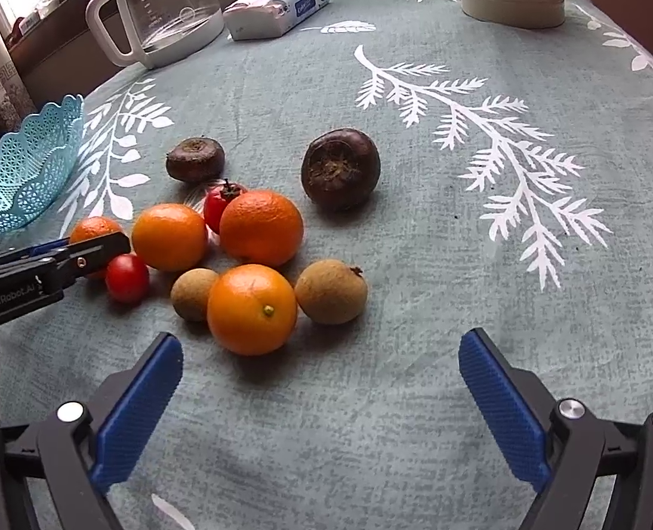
[request] Camera-to-pixel x=150, y=246 range, in mm?
[reply] 178 millimeters.
[request] What's the range from the camera to pixel x=453, y=164, in mm?
[reply] 188 millimeters.
[request] How far from the camera would you say pixel x=523, y=39 is, in mm?
[reply] 254 millimeters.
[request] i need the depth for pixel x=460, y=292
In mm, please.
[reply] 146 millimeters.
[request] Where along the depth axis is pixel x=229, y=259, counting from the camera, in mm?
[reply] 189 millimeters.
